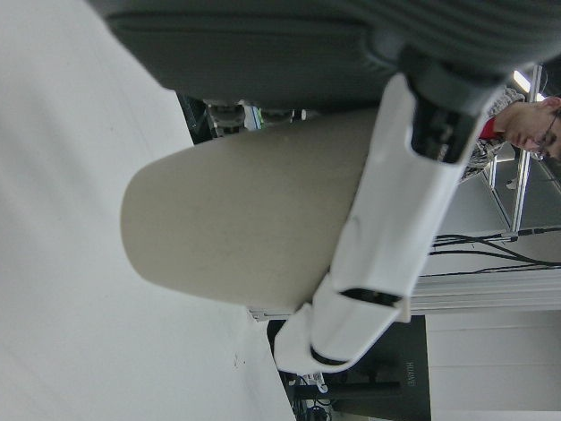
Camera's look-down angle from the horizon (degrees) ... 14
